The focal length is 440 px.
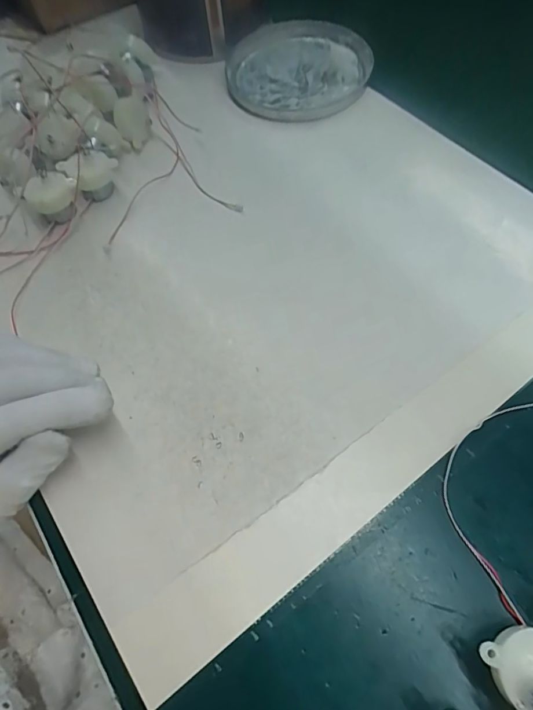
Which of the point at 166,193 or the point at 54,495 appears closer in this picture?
the point at 54,495

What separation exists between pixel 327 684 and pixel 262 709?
31 millimetres

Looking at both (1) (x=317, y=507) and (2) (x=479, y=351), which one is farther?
(2) (x=479, y=351)

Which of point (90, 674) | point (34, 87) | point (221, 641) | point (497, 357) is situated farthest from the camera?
point (34, 87)

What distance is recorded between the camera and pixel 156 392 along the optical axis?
26.3cm

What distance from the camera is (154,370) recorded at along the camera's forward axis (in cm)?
27.1

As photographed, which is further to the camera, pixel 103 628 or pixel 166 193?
pixel 166 193

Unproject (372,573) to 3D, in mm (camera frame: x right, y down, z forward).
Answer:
(52, 108, 216)

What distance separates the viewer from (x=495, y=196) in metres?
0.313

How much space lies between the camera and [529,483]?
9.06 inches

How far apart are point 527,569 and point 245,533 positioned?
0.138 m

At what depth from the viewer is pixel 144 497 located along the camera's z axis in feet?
0.776

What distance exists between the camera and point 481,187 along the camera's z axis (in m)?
0.316

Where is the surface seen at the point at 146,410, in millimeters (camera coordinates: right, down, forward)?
(-71, 33, 258)

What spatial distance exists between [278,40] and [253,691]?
0.516 meters

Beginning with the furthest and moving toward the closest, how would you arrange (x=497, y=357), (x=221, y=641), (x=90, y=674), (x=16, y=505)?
(x=90, y=674), (x=497, y=357), (x=16, y=505), (x=221, y=641)

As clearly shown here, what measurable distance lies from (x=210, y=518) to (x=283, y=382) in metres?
0.087

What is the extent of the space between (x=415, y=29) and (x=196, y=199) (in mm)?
434

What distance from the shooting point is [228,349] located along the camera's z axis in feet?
0.908

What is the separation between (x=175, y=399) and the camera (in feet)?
0.858

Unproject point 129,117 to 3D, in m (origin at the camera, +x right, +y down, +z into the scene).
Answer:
(-0.113, -0.196, 0.360)

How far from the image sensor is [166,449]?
0.246 m

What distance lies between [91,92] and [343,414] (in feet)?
1.072
